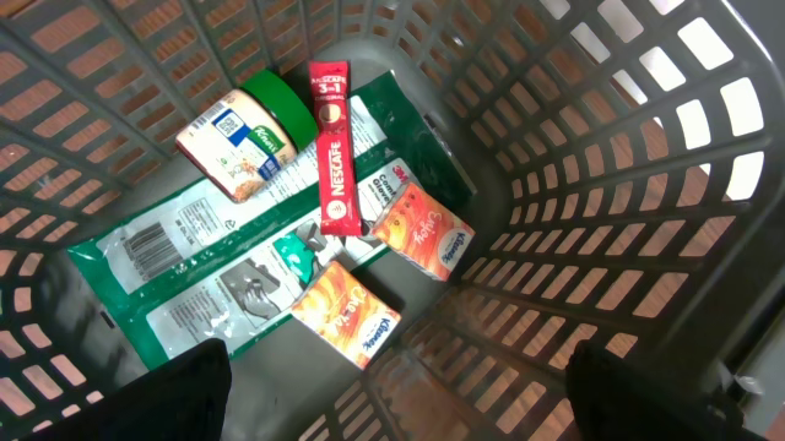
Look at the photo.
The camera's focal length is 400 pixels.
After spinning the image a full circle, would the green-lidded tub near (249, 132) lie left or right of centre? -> left
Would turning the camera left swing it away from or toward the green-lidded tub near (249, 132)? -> toward
